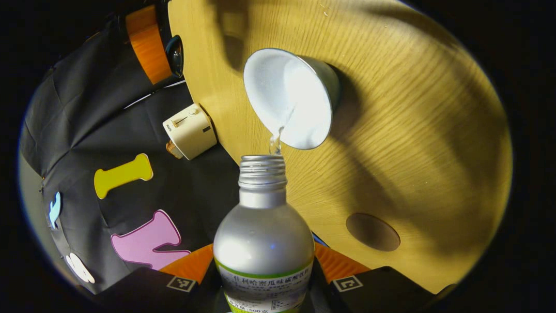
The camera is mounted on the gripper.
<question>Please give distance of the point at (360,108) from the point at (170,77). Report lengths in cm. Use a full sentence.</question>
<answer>The point at (170,77) lies at a distance from the point at (360,108) of about 80.8 cm.</answer>
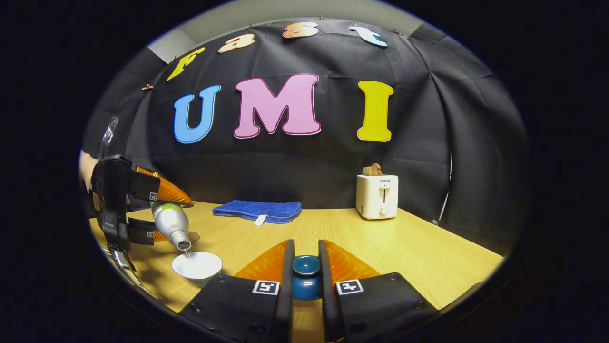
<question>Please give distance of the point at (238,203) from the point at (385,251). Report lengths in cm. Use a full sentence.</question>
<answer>The point at (385,251) lies at a distance from the point at (238,203) of about 63.8 cm.</answer>
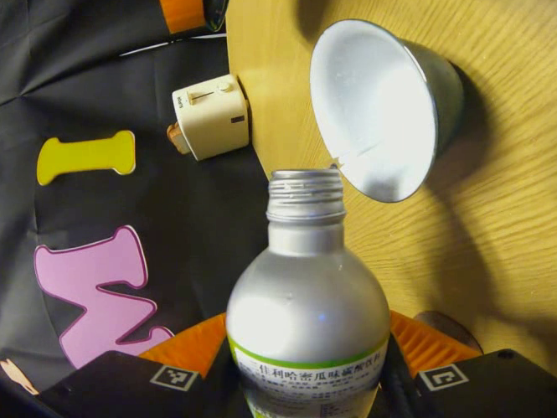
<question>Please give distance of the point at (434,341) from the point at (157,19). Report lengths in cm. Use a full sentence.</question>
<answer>The point at (157,19) lies at a distance from the point at (434,341) of about 90.3 cm.</answer>
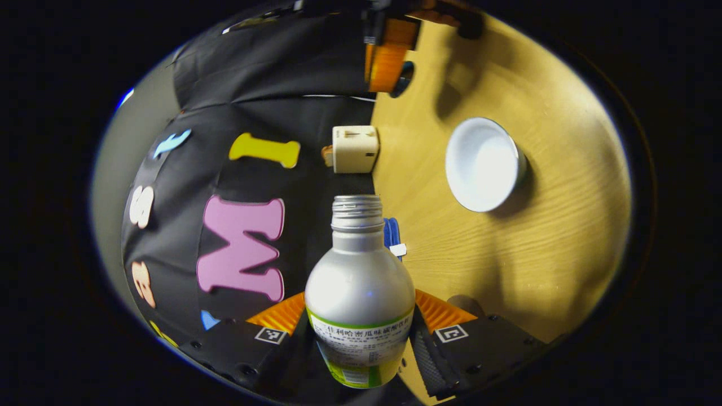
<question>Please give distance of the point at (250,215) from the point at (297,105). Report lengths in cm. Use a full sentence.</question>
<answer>The point at (297,105) lies at a distance from the point at (250,215) of about 57.3 cm.</answer>
